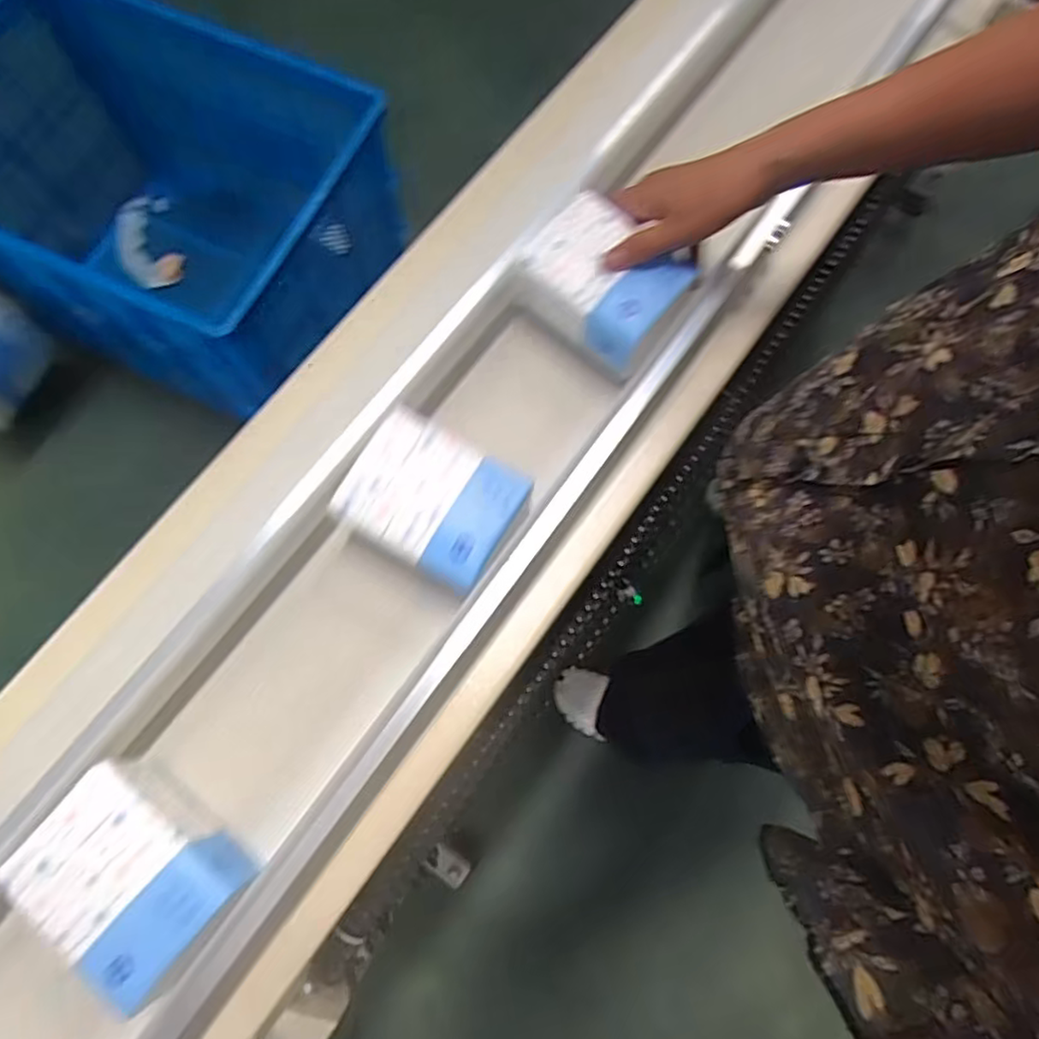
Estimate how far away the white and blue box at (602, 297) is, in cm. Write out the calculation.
Opposite edges: (537, 232), (662, 321)
Real size ≈ 12.5 cm
Size in pixels = √((662 - 537)² + (321 - 232)²) = 153 px
Focal length ≈ 680 px
Depth = focal length × real size / size in pixels = 680 × 12.5 / 153 = 55.6 cm
